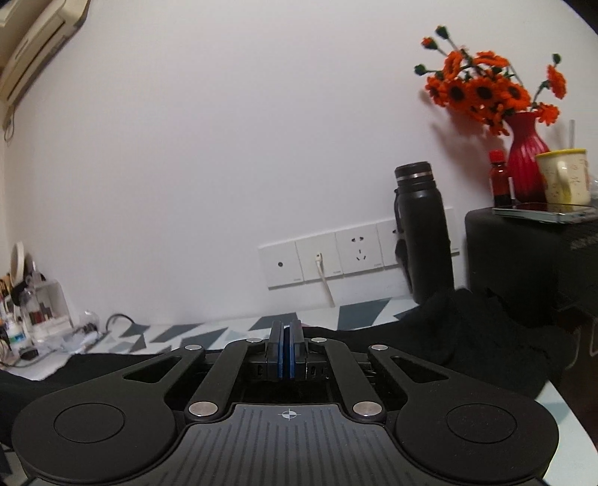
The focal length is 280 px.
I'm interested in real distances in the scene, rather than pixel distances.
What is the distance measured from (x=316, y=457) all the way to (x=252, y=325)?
56.5 cm

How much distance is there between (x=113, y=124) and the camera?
0.66 meters

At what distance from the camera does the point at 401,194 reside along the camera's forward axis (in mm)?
453

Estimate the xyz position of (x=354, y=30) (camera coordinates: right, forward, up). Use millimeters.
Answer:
(157, 458, 517)

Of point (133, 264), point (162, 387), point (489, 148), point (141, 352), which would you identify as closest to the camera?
point (162, 387)

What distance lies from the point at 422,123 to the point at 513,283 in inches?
14.35

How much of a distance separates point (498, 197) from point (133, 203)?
85.3 cm

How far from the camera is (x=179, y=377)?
0.227 feet

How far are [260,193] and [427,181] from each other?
1.130 ft

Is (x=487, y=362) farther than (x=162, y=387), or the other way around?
(x=487, y=362)

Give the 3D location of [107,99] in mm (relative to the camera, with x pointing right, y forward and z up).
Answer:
(-566, 644, 507)

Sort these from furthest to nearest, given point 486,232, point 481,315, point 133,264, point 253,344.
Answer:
point 133,264, point 486,232, point 481,315, point 253,344

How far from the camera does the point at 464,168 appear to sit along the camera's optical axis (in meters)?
0.47

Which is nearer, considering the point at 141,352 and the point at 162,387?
the point at 162,387

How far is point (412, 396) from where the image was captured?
0.06 metres

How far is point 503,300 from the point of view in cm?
33.1

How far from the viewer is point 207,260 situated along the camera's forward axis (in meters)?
0.66

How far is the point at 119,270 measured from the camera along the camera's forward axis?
74.8cm

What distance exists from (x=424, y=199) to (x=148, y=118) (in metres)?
0.70

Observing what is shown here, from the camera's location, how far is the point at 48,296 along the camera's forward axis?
0.81m

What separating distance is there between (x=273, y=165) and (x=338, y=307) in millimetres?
332

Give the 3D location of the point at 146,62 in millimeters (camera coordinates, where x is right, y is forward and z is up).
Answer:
(-407, 588, 574)
